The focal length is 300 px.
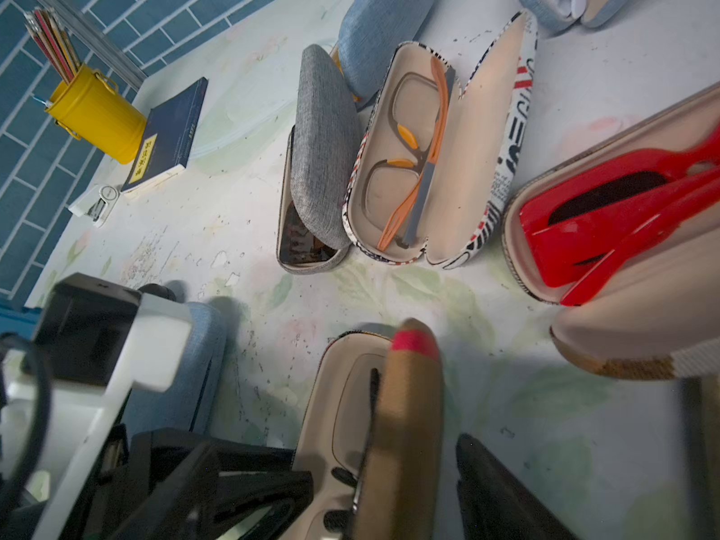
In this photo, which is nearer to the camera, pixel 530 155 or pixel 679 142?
pixel 679 142

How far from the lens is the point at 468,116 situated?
229mm

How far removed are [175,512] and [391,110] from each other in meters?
0.236

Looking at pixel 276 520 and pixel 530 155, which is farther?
pixel 530 155

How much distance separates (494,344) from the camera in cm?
17.2

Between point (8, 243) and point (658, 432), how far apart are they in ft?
2.908

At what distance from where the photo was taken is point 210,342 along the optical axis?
0.745 feet

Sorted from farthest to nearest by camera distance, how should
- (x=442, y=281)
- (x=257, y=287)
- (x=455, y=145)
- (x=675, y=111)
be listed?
(x=257, y=287), (x=455, y=145), (x=442, y=281), (x=675, y=111)

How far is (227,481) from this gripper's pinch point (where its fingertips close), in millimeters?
81

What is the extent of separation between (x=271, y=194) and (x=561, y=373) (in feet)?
0.890

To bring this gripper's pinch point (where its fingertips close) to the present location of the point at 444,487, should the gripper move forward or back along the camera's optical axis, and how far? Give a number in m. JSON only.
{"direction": "forward", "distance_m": 0.061}

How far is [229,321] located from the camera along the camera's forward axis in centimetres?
26.1

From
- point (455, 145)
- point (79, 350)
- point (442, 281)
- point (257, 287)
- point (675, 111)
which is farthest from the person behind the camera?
point (257, 287)

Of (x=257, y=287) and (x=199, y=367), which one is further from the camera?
(x=257, y=287)

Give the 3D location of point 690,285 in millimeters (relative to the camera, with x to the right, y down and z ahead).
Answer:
(131, 6, 133)

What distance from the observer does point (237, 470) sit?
0.148m

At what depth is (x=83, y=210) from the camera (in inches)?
17.65

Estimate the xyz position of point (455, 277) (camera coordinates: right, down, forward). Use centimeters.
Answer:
(5.9, 0.5, 19.6)

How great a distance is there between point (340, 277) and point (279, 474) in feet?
0.412

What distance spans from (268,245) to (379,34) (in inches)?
7.27

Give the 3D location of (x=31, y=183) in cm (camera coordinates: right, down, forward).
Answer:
(-65.4, -16.1, 55.2)

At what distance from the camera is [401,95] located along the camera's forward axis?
0.232m

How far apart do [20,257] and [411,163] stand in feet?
2.505

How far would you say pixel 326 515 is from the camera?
0.157 metres

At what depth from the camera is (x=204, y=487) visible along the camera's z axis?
8.0 cm

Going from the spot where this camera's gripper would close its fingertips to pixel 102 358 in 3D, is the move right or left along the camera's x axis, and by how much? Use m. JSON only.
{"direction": "left", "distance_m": 0.084}

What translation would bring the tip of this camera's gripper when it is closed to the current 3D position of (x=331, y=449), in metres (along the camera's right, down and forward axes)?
(-0.008, 0.039, 0.070)
